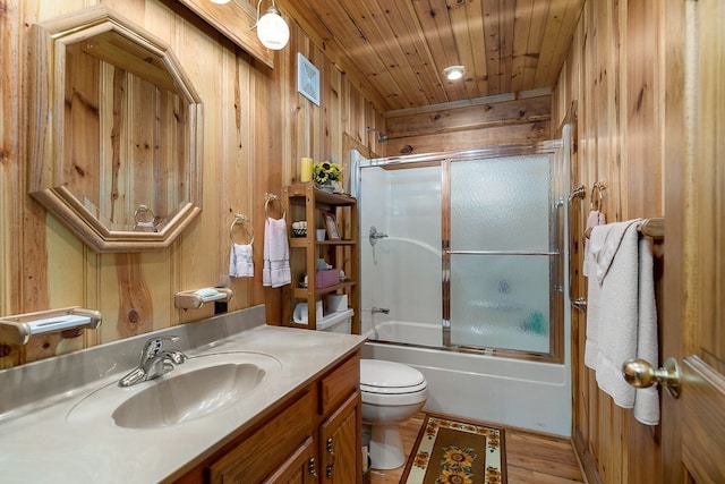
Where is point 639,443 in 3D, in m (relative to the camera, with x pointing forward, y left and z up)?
(0.98, -0.81, -0.59)

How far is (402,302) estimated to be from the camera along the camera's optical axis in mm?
2891

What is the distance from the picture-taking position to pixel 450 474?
169 centimetres

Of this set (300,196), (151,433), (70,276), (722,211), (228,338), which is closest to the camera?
(722,211)

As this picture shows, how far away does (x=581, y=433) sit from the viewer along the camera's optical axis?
1808 millimetres

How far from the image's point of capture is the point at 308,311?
1700 millimetres

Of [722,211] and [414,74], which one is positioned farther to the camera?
[414,74]

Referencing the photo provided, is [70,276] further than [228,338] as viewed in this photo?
No

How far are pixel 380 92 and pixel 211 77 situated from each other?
72.9 inches

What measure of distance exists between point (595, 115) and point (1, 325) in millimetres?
2165

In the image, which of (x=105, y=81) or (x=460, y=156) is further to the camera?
(x=460, y=156)

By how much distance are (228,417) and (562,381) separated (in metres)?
2.08

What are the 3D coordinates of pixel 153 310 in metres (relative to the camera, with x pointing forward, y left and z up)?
(1.12, 0.69, -0.23)

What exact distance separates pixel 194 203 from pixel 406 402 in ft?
4.39

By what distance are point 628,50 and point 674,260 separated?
3.20 ft

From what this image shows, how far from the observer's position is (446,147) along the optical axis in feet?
10.6

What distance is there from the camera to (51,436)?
2.19ft

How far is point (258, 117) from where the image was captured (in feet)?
5.25

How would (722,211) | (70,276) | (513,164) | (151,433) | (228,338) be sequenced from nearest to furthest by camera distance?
(722,211)
(151,433)
(70,276)
(228,338)
(513,164)

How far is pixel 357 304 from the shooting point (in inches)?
97.4

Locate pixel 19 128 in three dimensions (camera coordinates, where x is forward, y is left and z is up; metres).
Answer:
(0.81, 0.83, 0.27)

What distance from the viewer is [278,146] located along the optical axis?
1.74 meters

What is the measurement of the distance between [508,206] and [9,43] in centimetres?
250
